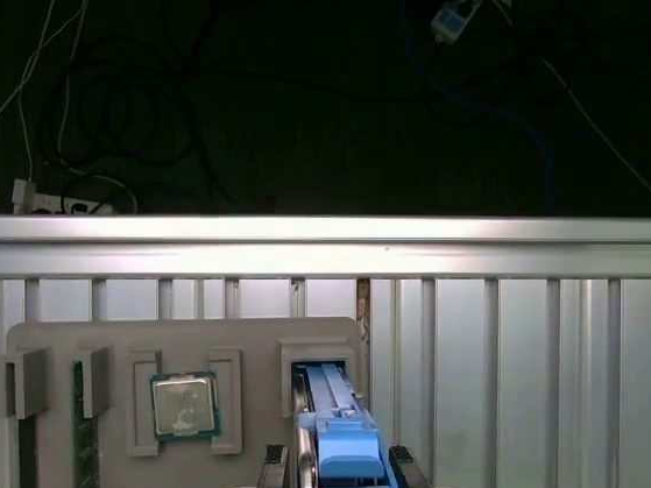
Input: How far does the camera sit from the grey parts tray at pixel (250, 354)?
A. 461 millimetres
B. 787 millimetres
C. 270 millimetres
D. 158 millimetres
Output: C.
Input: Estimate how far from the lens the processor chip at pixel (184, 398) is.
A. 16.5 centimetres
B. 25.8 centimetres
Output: B.
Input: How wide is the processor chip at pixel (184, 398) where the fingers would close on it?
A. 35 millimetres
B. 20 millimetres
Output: A.
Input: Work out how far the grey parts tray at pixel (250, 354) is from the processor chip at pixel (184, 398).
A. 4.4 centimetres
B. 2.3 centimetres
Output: A.
